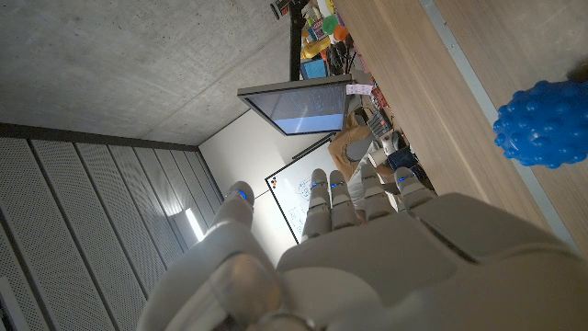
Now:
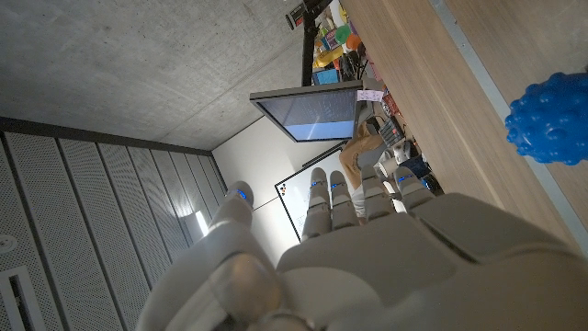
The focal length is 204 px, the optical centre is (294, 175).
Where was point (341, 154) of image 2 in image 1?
[330, 145]
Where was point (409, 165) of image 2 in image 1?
[398, 158]
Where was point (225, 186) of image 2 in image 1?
[214, 181]
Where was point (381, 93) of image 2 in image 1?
[370, 87]
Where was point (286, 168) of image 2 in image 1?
[276, 161]
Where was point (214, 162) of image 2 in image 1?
[201, 157]
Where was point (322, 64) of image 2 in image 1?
[309, 55]
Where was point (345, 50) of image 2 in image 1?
[333, 40]
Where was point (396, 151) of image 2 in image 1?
[384, 142]
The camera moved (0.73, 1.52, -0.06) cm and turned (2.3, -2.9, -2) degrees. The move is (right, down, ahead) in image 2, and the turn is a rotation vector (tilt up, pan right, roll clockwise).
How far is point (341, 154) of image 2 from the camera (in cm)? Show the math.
In image 1: (330, 145)
Lens distortion: small
Without the rotation = (330, 145) rotated by (-2.3, 2.9, 2) degrees = (341, 155)
Shift in y = 155 - 154 = 1 px, too small to triangulate
Estimated depth ~ 186.5 cm
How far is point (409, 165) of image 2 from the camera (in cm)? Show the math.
In image 1: (398, 158)
Lens distortion: small
Without the rotation = (398, 158) rotated by (-2.3, 2.9, 2) degrees = (412, 170)
Shift in y = 170 - 165 = 5 px, too small to triangulate
Estimated depth ~ 78.3 cm
